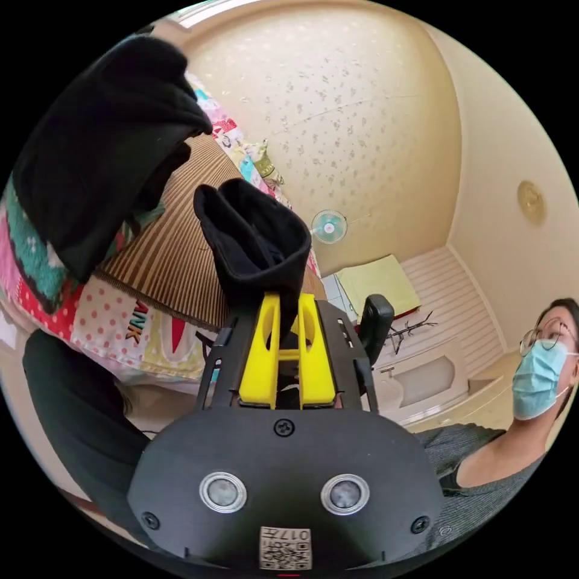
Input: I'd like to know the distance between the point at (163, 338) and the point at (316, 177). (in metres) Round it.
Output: 1.9 m
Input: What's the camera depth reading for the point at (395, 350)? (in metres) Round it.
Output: 2.2 m
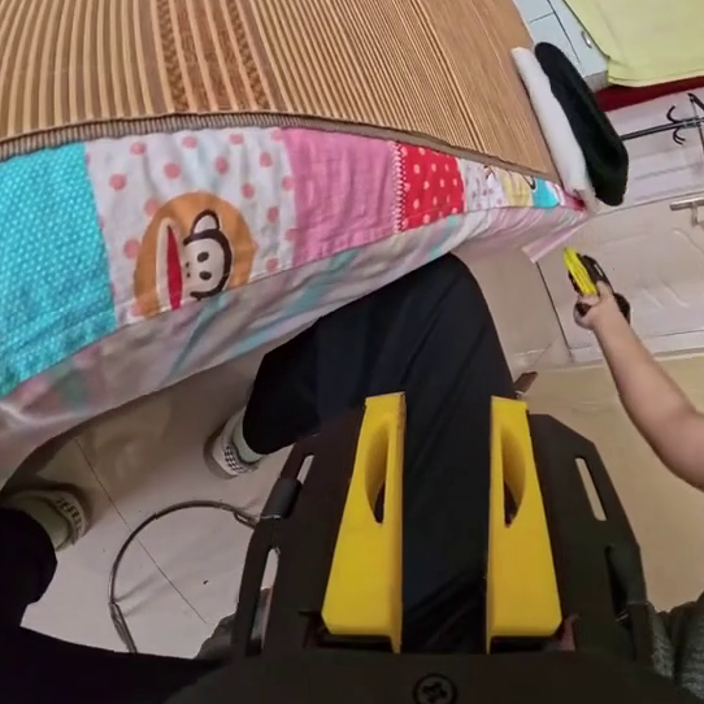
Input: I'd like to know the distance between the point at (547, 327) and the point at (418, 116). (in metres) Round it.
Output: 2.2 m
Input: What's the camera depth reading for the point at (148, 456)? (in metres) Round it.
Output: 0.7 m
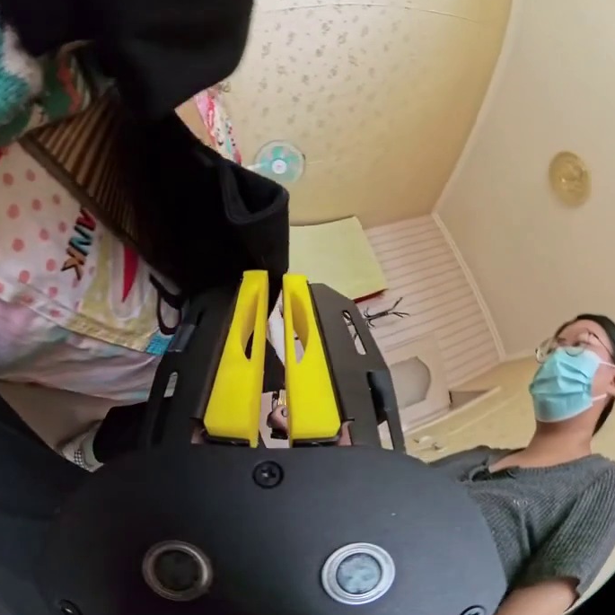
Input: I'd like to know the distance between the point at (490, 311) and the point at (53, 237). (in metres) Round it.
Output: 4.0 m
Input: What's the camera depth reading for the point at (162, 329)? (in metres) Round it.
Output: 0.3 m
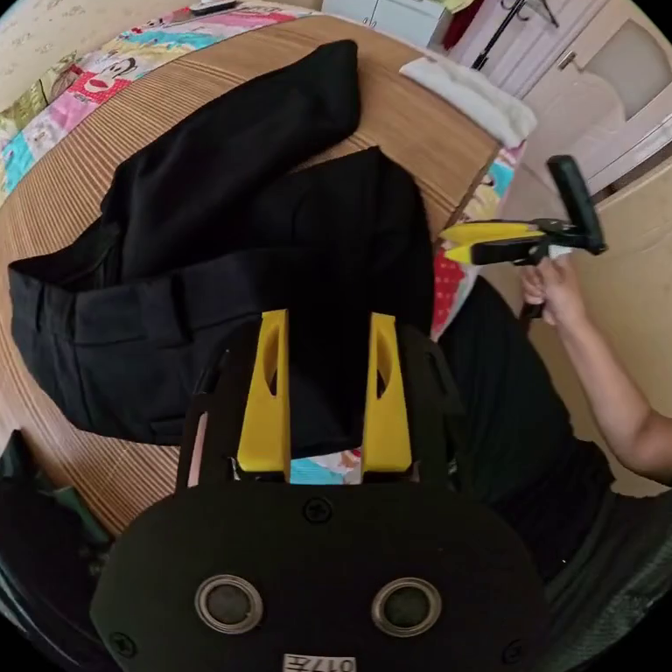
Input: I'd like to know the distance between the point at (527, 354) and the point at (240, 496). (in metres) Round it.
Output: 0.5 m
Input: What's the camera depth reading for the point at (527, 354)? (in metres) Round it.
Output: 0.4 m
